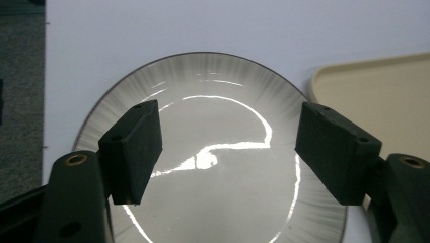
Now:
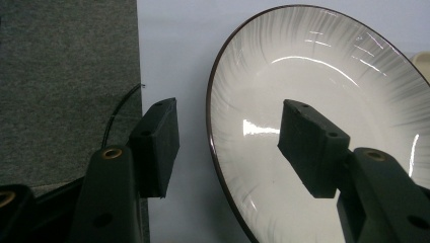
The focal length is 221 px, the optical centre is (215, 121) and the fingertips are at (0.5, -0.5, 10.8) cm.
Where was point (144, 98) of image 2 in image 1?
[45, 158]
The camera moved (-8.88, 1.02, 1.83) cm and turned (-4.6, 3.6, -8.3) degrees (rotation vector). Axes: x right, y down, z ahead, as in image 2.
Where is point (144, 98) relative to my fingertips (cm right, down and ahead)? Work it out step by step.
In image 1: (45, 158)
Lens distortion: small
Corrected for the turn = (45, 158) rotated by (4.6, -3.6, 8.3) degrees = (20, 114)
Parallax in x = 20 − 144 = -124 px
Pixels from centre = 20 − 215 = -195 px
Depth = (focal length × move right − pixels from centre × move ahead) ÷ parallax = (221 × (-8.88) − (-195) × 1.83) ÷ (-124) = (-1962.48 − (-356.85)) ÷ (-124) = -1605.63 ÷ (-124) = 12.9 cm
Right of the camera = (x − centre x) × depth ÷ focal length = (144 − 215) × 12.9 ÷ 221 = -4.1 cm
Down from the camera = (y − centre y) × depth ÷ focal length = (98 − 121) × 12.9 ÷ 221 = -1.3 cm
From the fingertips = (right, down, depth) − fingertips = (-4.1, -1.3, 12.9) − (0.5, -0.5, 10.8) = (-4.6, -0.8, 2.1) cm
Between the fingers? no
